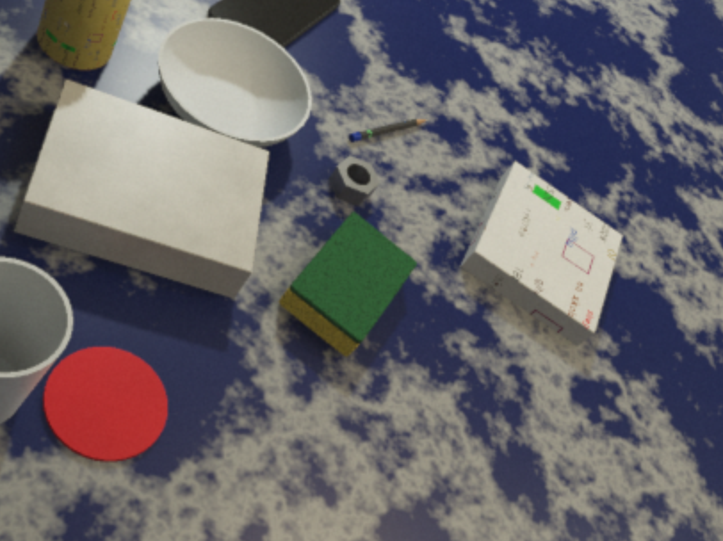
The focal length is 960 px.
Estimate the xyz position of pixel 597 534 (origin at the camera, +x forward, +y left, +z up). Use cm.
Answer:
(81.1, -19.7, -22.1)

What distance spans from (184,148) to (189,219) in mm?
72

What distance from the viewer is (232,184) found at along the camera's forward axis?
78.6 centimetres

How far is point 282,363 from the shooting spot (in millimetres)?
762

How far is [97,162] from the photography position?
0.736 metres

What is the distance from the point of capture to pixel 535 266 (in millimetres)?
918

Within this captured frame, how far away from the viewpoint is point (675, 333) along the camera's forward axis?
1001 millimetres

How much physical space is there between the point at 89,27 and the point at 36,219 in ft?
0.608

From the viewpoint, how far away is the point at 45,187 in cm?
70.2

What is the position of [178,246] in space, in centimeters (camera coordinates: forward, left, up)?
(72.8, 13.9, 1.8)

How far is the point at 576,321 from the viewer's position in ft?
2.963

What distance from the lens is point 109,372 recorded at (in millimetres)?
687

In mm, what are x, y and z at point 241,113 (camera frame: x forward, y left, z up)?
(888, 112, 146)

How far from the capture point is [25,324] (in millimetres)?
627
